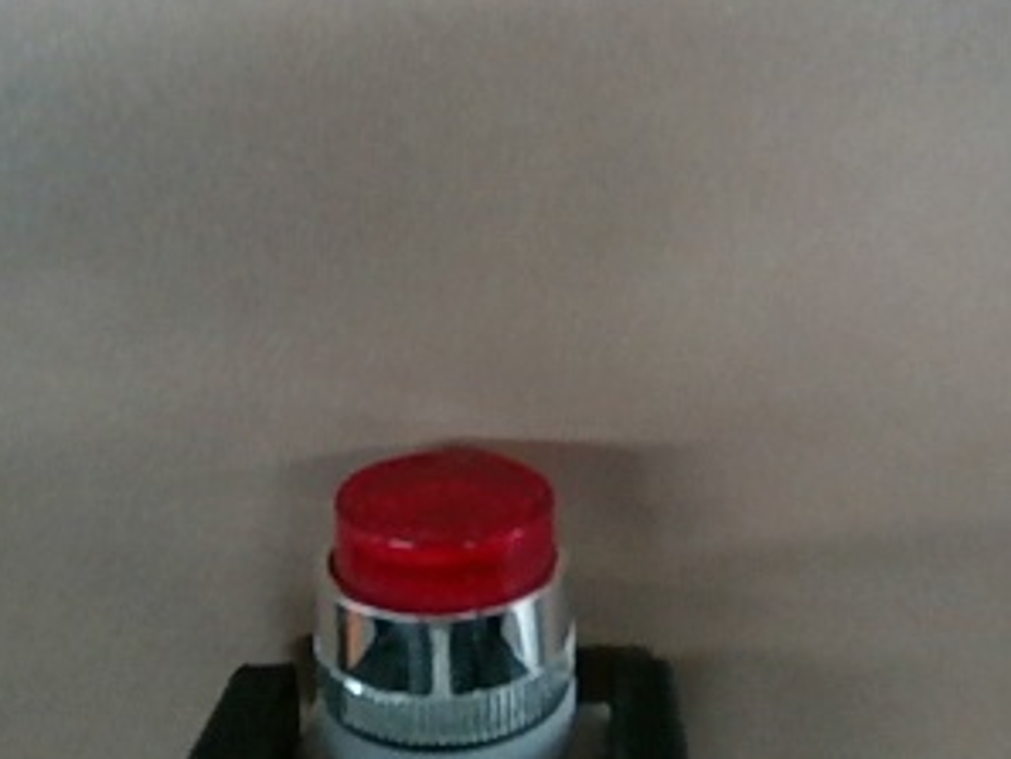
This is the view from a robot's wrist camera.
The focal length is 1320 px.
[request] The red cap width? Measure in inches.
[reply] Roughly 0.9 in
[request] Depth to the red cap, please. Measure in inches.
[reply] Roughly 5.2 in
